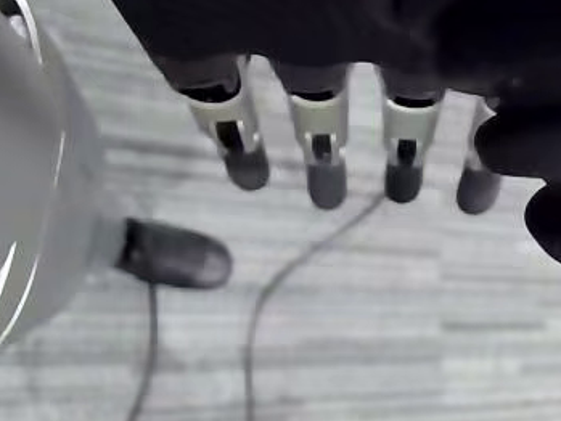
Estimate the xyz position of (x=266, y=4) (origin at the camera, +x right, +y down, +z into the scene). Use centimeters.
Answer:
(-0.2, -3.4, 8.9)

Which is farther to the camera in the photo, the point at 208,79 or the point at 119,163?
the point at 119,163

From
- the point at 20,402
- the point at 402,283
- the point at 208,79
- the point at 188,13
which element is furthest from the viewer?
the point at 402,283

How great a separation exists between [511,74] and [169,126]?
1.978ft

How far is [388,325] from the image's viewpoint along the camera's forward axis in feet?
2.073

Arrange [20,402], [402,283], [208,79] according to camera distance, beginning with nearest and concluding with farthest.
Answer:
[208,79], [20,402], [402,283]

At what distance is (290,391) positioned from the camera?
59.3cm

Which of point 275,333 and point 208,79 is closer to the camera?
point 208,79

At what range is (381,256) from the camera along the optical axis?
0.651 metres

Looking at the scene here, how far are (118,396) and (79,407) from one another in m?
0.038

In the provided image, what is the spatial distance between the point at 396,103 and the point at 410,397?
0.577 meters

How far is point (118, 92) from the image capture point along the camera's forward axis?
0.631 meters

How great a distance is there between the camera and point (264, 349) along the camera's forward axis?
1.962ft

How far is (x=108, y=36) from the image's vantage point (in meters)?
0.642

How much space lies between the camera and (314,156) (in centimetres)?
20.2

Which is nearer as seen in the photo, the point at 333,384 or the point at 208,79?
the point at 208,79

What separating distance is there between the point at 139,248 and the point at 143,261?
0.048 ft

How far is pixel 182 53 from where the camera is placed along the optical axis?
0.361 feet

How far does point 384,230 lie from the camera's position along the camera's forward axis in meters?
0.660

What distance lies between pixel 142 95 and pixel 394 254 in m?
0.365

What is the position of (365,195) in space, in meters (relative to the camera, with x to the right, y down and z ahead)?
(0.116, -0.021, 0.665)

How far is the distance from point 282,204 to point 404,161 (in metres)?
0.478

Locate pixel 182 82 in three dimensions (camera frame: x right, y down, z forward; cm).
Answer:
(-2.2, -2.9, 12.6)
